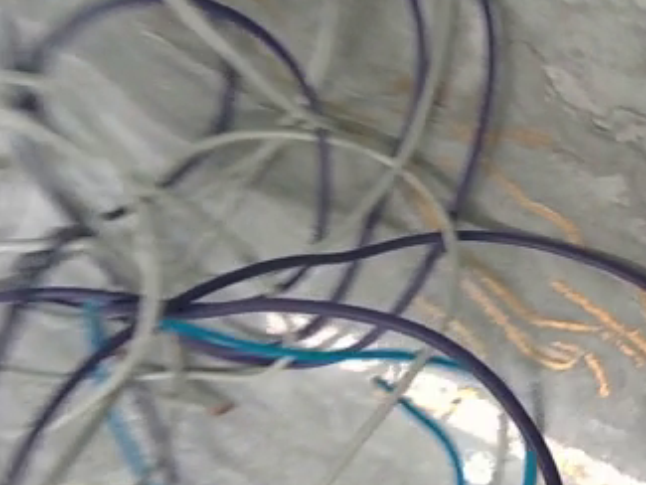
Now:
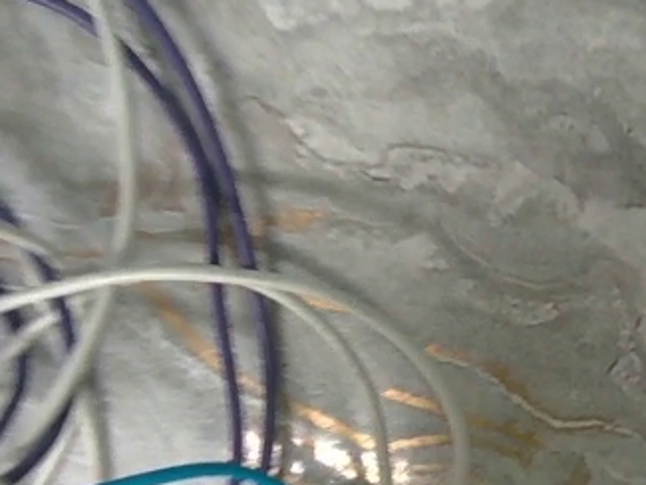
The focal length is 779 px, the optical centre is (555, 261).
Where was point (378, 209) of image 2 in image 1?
[592, 149]
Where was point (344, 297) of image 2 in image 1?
[545, 205]
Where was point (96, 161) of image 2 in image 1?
[395, 54]
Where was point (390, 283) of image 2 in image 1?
[583, 205]
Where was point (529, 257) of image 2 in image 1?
out of view
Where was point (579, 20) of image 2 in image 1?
out of view
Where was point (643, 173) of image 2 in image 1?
out of view
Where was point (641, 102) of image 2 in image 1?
out of view
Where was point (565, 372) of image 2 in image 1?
out of view
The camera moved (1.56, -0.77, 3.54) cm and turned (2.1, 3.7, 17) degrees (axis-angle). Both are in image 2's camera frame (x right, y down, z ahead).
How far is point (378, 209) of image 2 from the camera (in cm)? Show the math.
In image 1: (592, 149)
Lens distortion: small
With the camera's turn undone = (592, 149) rotated by (-2.1, -3.7, -17) degrees = (512, 179)
Parallax in x = 512 - 378 = 134 px
Pixels from centre = 512 - 555 = -43 px
Depth = (focal length × move right - pixels from centre × move ahead) / parallax = (779 × 1.56 - (-43) × 3.54) / 134 = (1215.24 - (-152.22)) / 134 = 1367.46 / 134 = 10.2 cm
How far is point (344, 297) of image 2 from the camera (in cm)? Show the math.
In image 1: (545, 205)
Lens distortion: small
With the camera's turn undone = (545, 205) rotated by (-2.1, -3.7, -17) degrees = (484, 246)
Parallax in x = 484 - 344 = 140 px
Pixels from centre = 484 - 555 = -71 px
Depth = (focal length × move right - pixels from centre × move ahead) / parallax = (779 × 1.56 - (-71) × 3.54) / 140 = (1215.24 - (-251.34)) / 140 = 1466.58 / 140 = 10.5 cm
